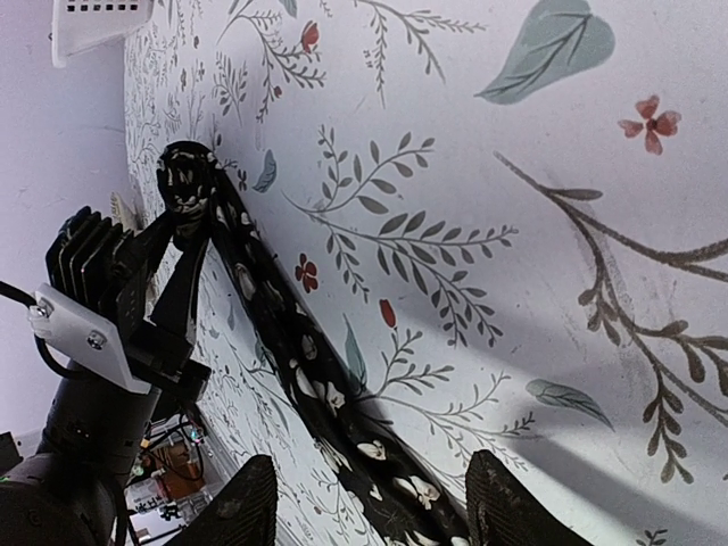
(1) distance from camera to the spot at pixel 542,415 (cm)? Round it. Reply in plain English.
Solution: I'd say 9 cm.
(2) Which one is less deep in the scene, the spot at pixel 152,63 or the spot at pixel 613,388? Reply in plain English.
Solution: It's the spot at pixel 613,388.
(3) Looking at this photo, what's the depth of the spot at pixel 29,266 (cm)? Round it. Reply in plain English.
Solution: 51 cm from the camera.
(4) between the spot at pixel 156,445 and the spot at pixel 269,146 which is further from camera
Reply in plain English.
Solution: The spot at pixel 156,445 is the farther one.
